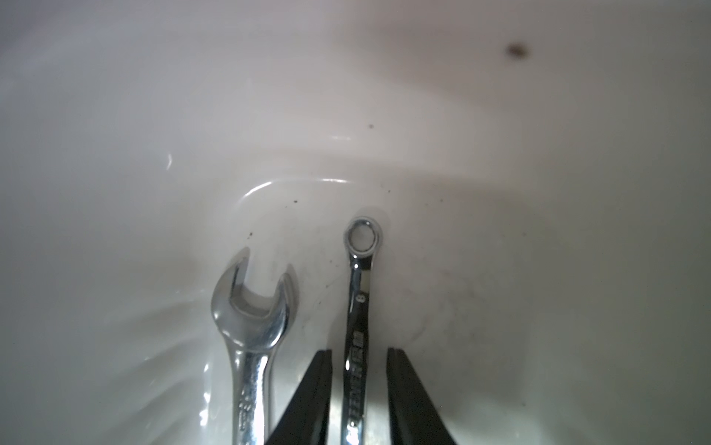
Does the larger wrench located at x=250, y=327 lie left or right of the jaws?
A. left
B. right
A
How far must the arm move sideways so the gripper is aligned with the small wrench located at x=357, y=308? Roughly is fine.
Right: 1 mm
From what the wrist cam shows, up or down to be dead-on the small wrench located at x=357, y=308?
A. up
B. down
A
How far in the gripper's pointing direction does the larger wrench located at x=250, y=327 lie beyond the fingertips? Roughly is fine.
8 mm
